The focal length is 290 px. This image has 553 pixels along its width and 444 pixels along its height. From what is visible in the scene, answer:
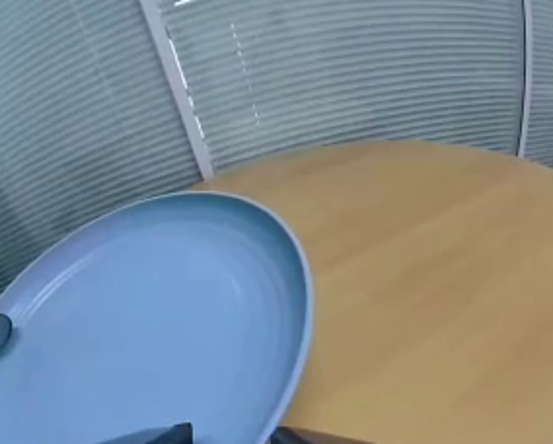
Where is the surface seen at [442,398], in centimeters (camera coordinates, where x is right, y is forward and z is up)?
(14.3, 20.4, -13.7)

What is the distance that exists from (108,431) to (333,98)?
896 millimetres

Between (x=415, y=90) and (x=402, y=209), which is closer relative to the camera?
(x=402, y=209)

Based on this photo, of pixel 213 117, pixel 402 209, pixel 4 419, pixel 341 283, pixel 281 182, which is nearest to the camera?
pixel 4 419

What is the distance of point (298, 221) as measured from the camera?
49.8cm

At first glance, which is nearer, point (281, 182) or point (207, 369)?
point (207, 369)

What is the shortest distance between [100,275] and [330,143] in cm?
80.8

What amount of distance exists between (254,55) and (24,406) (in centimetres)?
83.7

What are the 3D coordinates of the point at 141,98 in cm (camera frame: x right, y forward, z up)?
(-34.4, 72.0, 34.0)

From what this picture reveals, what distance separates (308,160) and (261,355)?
67.0 centimetres

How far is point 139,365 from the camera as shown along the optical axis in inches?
5.44

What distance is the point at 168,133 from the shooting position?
0.776 meters

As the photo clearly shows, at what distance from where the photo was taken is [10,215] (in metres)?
0.735

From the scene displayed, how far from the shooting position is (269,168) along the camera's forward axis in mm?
763

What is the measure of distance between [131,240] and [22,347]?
0.381 ft

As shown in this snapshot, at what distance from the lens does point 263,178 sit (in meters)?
0.712

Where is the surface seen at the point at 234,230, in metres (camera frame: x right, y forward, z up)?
(-0.027, 0.188, -0.005)

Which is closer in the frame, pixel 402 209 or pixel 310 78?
pixel 402 209

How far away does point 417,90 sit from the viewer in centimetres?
87.4

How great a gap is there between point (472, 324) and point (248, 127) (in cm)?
71.8

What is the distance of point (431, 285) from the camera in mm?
319

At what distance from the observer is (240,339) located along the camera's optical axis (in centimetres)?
14.2

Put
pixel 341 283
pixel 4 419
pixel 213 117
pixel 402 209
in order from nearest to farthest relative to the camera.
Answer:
pixel 4 419
pixel 341 283
pixel 402 209
pixel 213 117
